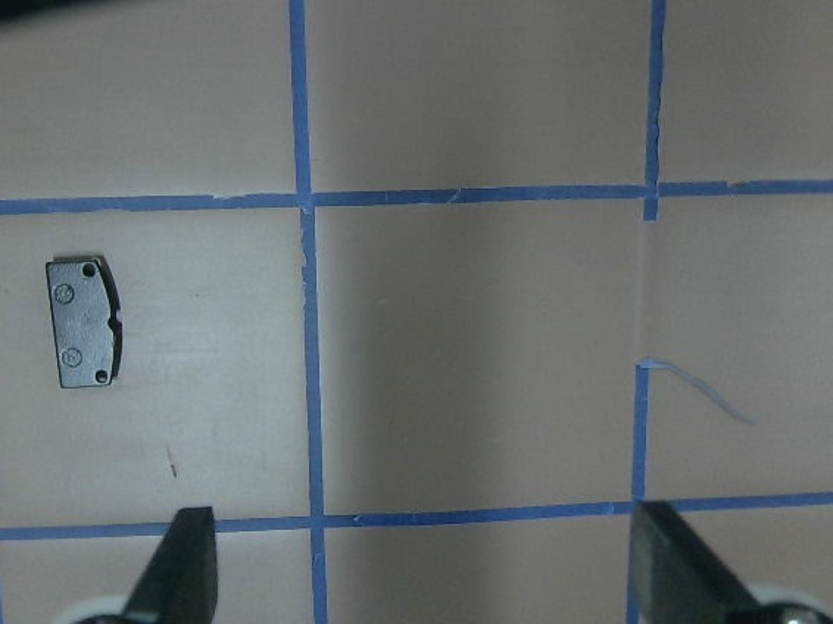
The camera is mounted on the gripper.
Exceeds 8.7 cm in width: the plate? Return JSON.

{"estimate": false}

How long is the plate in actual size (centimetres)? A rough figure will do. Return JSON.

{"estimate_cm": 9}

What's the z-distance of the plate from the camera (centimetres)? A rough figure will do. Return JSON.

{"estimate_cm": 47}

